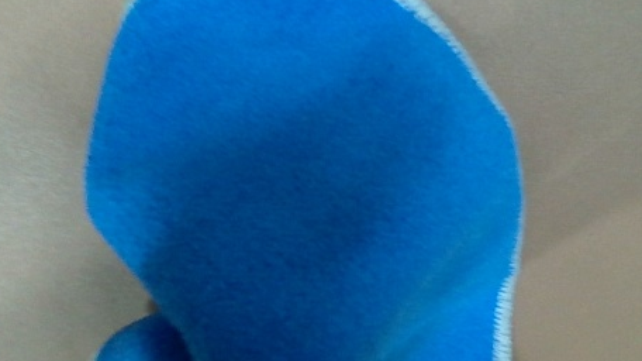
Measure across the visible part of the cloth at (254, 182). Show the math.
True size ≈ 13.6 cm
Endpoints: (86, 182), (520, 182)
Size in pixels = 520 − 86 = 434 px
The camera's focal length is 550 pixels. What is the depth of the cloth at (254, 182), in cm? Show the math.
Depth = focal length × true size / size in pixels = 550 × 13.6 / 434 = 17.2 cm
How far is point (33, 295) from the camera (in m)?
0.197
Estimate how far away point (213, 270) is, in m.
0.145
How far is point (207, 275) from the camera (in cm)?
14.5
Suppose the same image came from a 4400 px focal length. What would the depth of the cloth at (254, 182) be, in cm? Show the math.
Depth = focal length × true size / size in pixels = 4400 × 13.6 / 434 = 137.9 cm
